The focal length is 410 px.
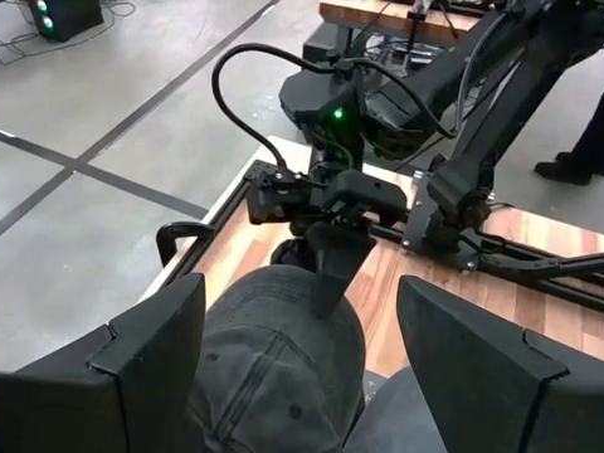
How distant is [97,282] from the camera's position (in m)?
1.66

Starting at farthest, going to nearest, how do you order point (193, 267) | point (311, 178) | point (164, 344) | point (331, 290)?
point (193, 267) → point (311, 178) → point (331, 290) → point (164, 344)

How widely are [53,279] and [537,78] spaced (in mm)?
1806

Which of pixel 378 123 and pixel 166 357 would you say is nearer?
pixel 166 357

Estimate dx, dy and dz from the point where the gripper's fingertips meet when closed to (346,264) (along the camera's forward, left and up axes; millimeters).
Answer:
(265, -39, -15)

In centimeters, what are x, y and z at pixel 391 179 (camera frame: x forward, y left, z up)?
(87.2, -18.5, 9.9)

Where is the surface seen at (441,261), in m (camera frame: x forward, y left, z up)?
(0.735, -0.241, -0.061)

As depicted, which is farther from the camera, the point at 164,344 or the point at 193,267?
the point at 193,267

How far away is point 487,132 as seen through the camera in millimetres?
587

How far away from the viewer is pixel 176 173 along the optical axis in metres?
2.15

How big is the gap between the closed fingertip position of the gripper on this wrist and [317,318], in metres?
0.24

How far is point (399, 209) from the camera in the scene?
0.35 m

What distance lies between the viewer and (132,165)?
216.9 cm

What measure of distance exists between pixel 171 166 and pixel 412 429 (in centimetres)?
207.1

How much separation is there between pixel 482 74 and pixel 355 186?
237 millimetres

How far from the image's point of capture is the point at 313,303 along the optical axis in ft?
1.14

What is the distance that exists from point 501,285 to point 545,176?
6.049 feet

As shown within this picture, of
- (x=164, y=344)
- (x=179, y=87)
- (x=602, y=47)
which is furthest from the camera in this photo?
(x=179, y=87)

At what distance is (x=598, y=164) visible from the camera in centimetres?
211.8

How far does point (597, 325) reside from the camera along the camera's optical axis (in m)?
0.67

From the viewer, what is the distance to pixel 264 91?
2676 mm

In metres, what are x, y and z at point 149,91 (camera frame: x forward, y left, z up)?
(2.672, 1.035, 0.914)

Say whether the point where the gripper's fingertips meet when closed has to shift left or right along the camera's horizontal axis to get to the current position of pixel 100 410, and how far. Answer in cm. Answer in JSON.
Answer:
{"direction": "left", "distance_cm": 2.6}

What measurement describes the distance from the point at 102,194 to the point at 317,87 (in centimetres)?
192.5

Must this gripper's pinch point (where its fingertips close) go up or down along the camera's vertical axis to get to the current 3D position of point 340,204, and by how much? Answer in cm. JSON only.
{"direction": "up", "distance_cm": 3.8}

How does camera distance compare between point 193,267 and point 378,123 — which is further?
point 193,267

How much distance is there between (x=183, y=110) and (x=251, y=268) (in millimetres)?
2146
